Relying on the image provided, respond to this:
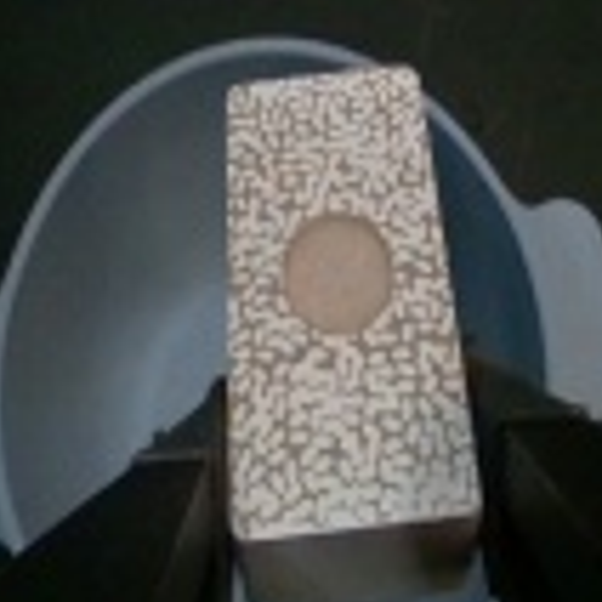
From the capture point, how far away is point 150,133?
0.187m

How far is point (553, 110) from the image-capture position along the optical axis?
0.247 meters

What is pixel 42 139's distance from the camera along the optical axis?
0.808 ft

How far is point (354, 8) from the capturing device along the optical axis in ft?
0.837

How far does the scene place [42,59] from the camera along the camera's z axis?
252 mm
